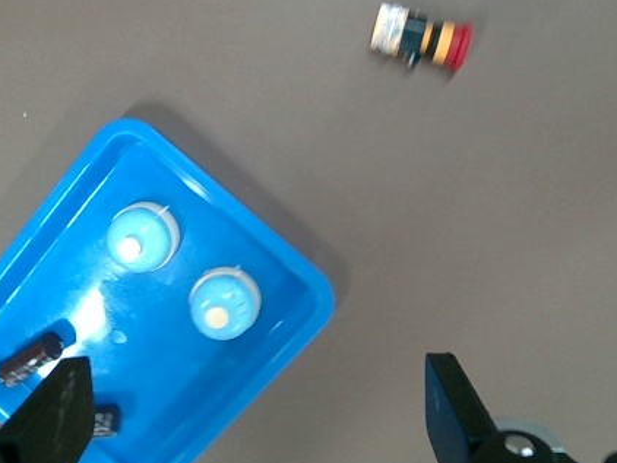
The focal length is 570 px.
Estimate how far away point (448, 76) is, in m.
0.484
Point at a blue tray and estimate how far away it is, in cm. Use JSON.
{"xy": [180, 384], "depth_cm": 55.6}
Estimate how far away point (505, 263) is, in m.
0.508
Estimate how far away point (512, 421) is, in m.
0.530
